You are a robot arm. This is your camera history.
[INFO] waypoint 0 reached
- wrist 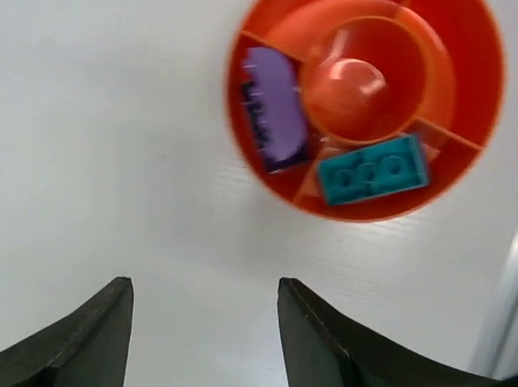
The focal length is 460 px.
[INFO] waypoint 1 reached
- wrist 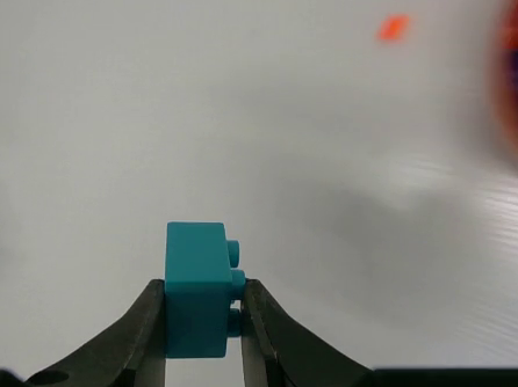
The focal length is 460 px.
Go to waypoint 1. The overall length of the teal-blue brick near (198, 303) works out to 0.05 meters.
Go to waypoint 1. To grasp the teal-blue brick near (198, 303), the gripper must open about 0.02 meters.
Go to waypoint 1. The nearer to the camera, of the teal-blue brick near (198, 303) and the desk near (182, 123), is the teal-blue brick.
